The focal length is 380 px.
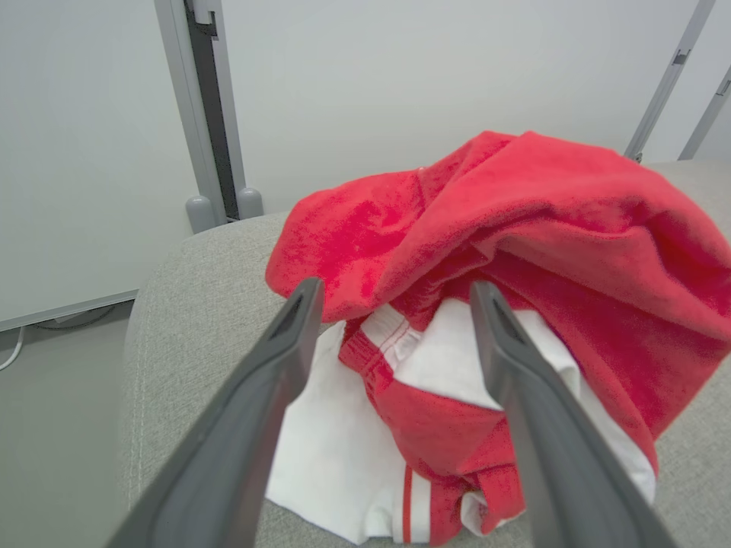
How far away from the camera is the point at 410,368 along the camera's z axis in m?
0.136

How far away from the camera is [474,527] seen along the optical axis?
0.520 ft

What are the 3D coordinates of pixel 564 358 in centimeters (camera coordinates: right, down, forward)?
(6.6, 2.8, 11.8)

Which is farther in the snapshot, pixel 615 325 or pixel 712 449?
pixel 712 449

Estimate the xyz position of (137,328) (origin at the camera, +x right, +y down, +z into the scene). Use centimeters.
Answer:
(-18.2, 4.3, 31.0)

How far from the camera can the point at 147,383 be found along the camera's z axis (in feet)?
0.852

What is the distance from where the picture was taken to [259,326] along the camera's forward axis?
27.2cm

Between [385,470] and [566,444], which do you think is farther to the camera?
[385,470]

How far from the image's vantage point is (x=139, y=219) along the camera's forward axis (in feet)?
2.001

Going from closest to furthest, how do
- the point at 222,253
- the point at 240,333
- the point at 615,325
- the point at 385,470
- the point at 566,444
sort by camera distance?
the point at 566,444 < the point at 615,325 < the point at 385,470 < the point at 240,333 < the point at 222,253

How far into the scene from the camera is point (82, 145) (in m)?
0.515

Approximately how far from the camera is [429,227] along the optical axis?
113mm

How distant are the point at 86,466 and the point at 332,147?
60.8 centimetres

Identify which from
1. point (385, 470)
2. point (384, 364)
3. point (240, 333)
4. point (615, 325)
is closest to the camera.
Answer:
point (615, 325)

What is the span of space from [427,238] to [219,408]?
72 millimetres

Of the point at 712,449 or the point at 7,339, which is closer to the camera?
the point at 712,449

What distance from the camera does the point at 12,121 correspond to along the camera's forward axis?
46.8 centimetres

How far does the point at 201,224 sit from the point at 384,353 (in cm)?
58.9

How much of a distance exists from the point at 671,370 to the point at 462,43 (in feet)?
2.199

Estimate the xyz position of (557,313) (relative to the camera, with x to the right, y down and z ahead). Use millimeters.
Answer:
(65, 13, 121)

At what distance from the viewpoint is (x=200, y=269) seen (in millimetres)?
332

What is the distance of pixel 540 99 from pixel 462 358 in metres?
0.829

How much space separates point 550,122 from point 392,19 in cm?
46.8
